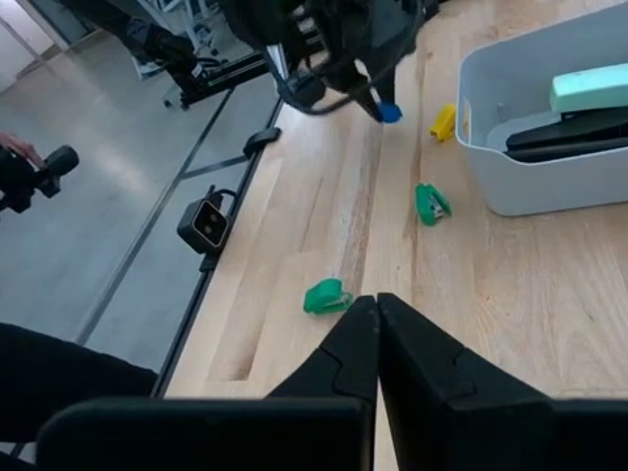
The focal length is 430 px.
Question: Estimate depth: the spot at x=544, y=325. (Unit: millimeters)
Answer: 265 mm

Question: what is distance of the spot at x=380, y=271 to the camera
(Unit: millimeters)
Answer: 360 mm

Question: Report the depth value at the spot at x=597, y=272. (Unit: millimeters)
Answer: 270 mm

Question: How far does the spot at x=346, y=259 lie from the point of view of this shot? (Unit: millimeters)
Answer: 389 mm

